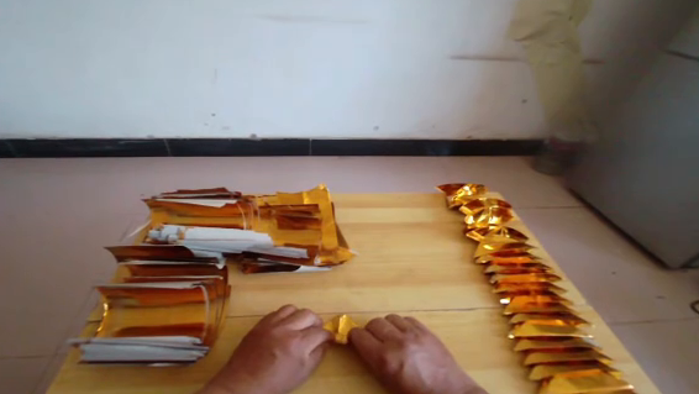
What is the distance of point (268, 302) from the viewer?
1.570ft

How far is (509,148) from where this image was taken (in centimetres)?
186.0

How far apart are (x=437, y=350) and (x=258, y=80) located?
4.704ft

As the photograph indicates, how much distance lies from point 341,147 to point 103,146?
1027mm

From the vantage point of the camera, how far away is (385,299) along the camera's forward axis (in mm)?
487

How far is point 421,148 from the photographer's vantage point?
1.863m

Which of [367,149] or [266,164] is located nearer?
[266,164]

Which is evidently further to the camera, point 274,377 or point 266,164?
point 266,164

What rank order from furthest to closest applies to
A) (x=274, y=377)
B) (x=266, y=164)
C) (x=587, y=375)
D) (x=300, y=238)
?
(x=266, y=164), (x=300, y=238), (x=587, y=375), (x=274, y=377)

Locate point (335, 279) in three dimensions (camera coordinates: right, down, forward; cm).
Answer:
(-1.9, 14.4, 51.5)

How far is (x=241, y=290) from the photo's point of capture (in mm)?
494

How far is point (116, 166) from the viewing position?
1673 millimetres

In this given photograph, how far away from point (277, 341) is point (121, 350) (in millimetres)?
141

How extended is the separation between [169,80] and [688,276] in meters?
2.003

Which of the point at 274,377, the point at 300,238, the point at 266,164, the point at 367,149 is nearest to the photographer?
the point at 274,377

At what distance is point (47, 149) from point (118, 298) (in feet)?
5.347

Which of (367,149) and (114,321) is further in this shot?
(367,149)

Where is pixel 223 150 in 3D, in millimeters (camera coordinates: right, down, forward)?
(-560, -271, 1702)

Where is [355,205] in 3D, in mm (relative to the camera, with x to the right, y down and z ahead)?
(9, 18, 678)

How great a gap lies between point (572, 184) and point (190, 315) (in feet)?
5.484

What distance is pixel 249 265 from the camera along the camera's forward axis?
502mm

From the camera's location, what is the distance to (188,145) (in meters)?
1.667

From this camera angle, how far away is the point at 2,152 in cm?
158.5
